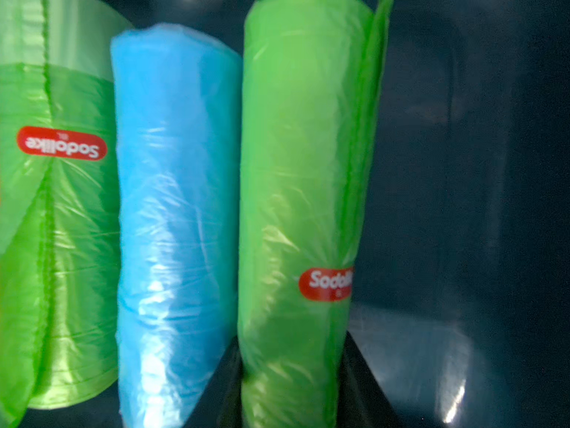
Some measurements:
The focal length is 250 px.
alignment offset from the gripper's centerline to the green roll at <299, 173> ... Right by 0.1 cm; up by 6.8 cm.
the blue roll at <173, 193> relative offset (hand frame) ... Left by 3.6 cm; up by 6.0 cm; forward by 0.7 cm.
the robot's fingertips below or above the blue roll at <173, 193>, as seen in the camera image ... Below.
